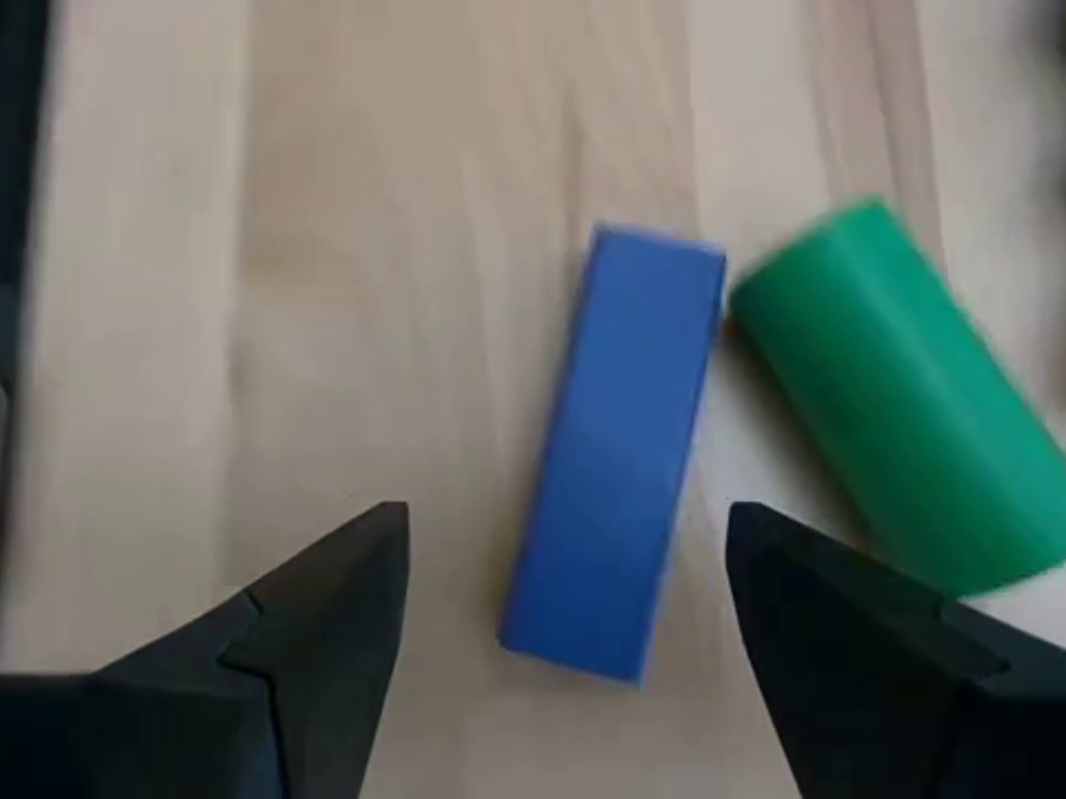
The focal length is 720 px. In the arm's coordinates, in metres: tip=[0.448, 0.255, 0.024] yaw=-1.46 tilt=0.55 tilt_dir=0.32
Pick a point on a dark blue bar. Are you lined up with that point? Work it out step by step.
Dark blue bar: at (618, 453)
Spot straight below the gripper: (575, 524)
Gap right in the picture ≈ 0.007 m
Gap up in the picture ≈ 0.011 m
Picture right, in the arm's axes = (cos(yaw), sin(yaw)) = (cos(-1.46), sin(-1.46)) = (0.111, -0.994)
Picture up, in the arm's axes = (-sin(yaw), cos(yaw)) = (0.994, 0.111)
Move = gap right × picture right + gap up × picture up = 0.007 × (0.111, -0.994) + 0.011 × (0.994, 0.111) = (0.012, -0.006) m
New position = tip + move = (0.448, 0.255) + (0.012, -0.006) = (0.460, 0.249) m
Distance to move = √(0.012² + (-0.006)²) = 0.013 m
Lined up (within 0.02 m)? 0.013 < 0.02, so yes
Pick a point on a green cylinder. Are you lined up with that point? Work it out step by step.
Green cylinder: at (918, 400)
Spot straight below the gripper: (575, 524)
Gap right in the picture ≈ 0.053 m
Gap up in the picture ≈ 0.018 m
Picture right, in the arm's axes = (cos(yaw), sin(yaw)) = (cos(-1.46), sin(-1.46)) = (0.111, -0.994)
Picture up, in the arm's axes = (-sin(yaw), cos(yaw)) = (0.994, 0.111)
Move = gap right × picture right + gap up × picture up = 0.053 × (0.111, -0.994) + 0.018 × (0.994, 0.111) = (0.024, -0.051) m
New position = tip + move = (0.448, 0.255) + (0.024, -0.051) = (0.472, 0.204) m
Distance to move = √(0.024² + (-0.051)²) = 0.056 m
Lined up (within 0.02 m)? 0.056 ≥ 0.02, so no
